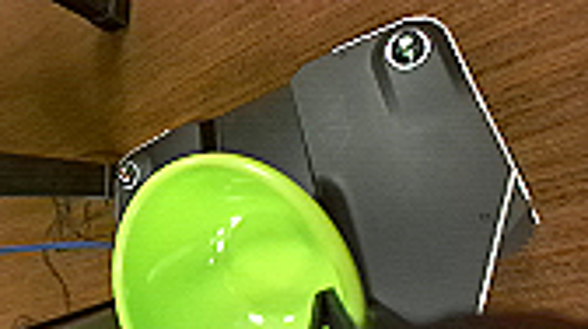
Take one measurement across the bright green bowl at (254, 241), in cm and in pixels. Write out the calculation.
Actual span ≈ 9.7 cm
Edge pixels: (117, 241), (341, 241)
Span in pixels = 341 - 117 = 224 px
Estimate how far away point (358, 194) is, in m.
0.42
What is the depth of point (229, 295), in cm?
16.0
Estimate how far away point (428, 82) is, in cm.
41.3
